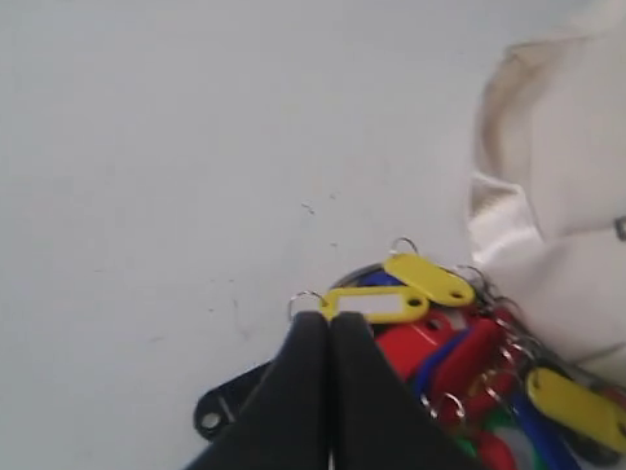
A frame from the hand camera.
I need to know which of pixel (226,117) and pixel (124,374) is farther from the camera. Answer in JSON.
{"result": "pixel (226,117)"}
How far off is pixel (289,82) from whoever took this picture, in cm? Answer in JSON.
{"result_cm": 40}
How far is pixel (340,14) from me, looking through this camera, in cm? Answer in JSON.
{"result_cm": 46}
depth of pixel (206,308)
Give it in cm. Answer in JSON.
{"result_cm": 28}
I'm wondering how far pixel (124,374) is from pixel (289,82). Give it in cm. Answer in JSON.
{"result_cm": 21}
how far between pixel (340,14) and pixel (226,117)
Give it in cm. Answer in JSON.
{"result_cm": 15}
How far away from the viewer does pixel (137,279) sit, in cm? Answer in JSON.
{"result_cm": 28}
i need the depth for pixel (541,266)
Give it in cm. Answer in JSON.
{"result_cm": 26}
